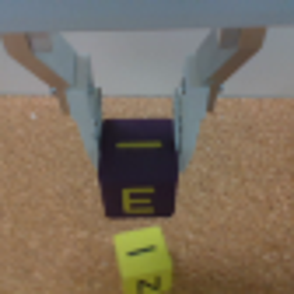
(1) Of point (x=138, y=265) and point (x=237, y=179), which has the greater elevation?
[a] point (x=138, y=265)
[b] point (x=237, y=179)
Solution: a
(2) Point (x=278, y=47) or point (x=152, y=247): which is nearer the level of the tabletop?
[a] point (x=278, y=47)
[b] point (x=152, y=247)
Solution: b
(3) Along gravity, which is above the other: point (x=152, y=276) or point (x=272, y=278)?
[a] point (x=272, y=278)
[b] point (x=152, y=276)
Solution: b
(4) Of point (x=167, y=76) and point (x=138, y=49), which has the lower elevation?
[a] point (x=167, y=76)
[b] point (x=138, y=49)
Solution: a
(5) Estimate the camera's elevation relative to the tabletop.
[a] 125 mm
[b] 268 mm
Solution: b
